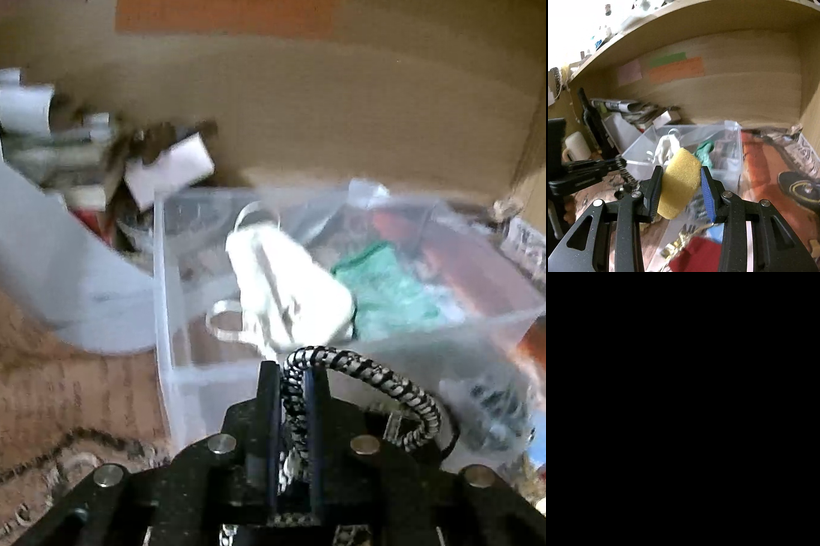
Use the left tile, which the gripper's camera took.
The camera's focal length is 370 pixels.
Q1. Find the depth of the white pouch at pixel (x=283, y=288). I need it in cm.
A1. About 25.0 cm from the camera.

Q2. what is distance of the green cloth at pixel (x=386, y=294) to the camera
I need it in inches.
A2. 10.5 in, roughly.

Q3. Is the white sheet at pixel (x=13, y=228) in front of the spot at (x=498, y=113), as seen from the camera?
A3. Yes

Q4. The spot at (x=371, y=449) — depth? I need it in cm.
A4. 7.4 cm.

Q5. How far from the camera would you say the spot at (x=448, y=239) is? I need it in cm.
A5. I'd estimate 31.4 cm.

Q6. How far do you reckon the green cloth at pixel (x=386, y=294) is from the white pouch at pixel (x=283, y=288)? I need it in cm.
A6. My estimate is 7.9 cm.

